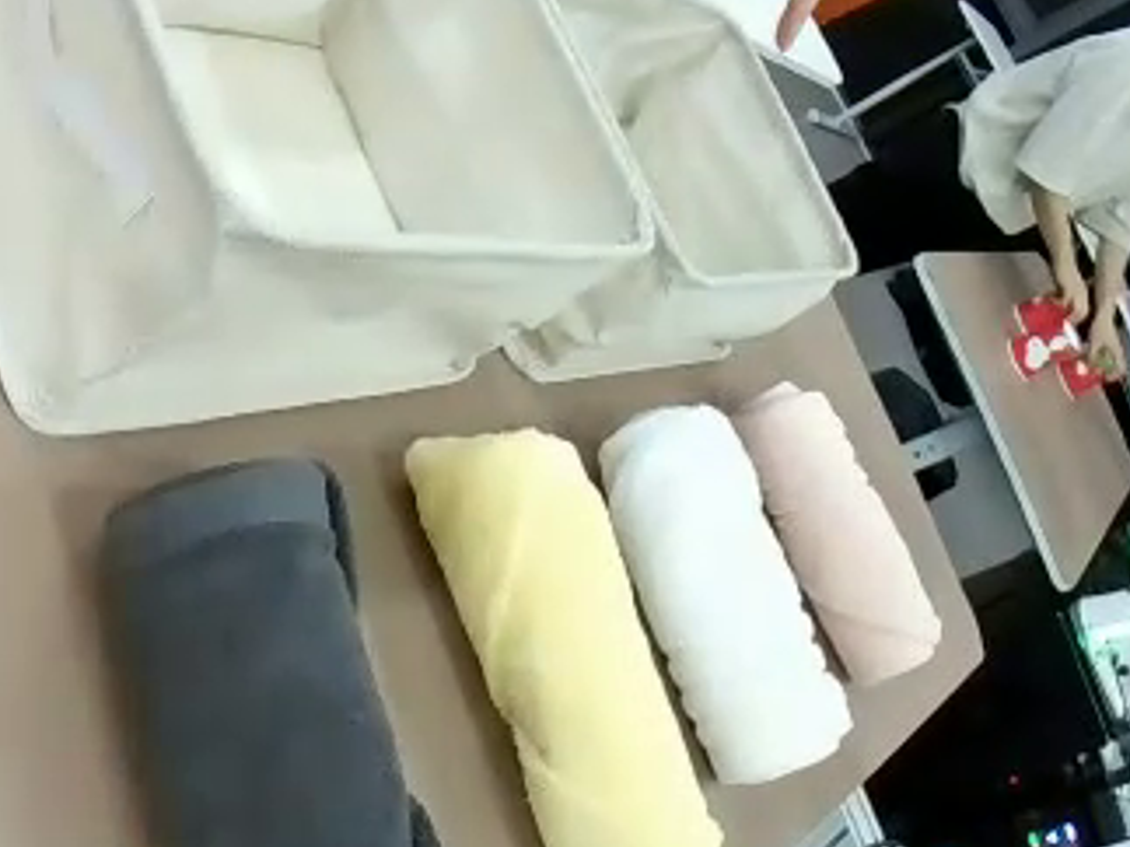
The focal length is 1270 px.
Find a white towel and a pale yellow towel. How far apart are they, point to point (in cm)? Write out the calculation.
White towel: at (704, 561), depth ≈ 66.5 cm
Pale yellow towel: at (512, 502), depth ≈ 54.9 cm
Offset in the image plane ≈ 10.2 cm
Depth offset = 66.5 − 54.9 = 11.6 cm
Distance = √(offset in the image plane² + depth offset²) = √(10.2² + 11.6²) = 15.4 cm
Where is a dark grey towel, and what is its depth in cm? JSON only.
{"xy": [285, 810], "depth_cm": 38.6}
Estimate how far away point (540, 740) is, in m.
0.541
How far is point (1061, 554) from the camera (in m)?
1.964
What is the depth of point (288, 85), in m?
0.622
